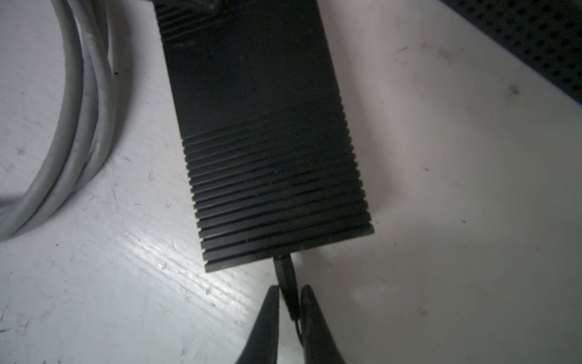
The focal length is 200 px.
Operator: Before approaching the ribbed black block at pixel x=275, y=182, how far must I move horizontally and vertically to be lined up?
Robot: 0.004 metres left, then 0.051 metres up
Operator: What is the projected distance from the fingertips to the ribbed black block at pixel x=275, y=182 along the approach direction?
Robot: 0.009 metres
